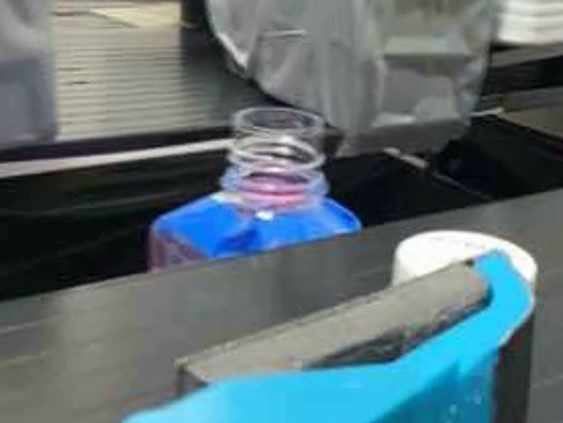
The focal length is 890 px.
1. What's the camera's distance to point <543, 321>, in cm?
The depth is 26.5 centimetres.
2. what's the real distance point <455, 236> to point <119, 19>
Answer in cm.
Roughly 50.5 centimetres in a straight line.
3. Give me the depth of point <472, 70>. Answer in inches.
It's about 18.3 inches away.
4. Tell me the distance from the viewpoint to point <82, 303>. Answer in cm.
Maybe 26.7 centimetres.
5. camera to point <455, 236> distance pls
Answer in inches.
Around 10.2 inches.
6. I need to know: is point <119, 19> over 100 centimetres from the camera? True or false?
False
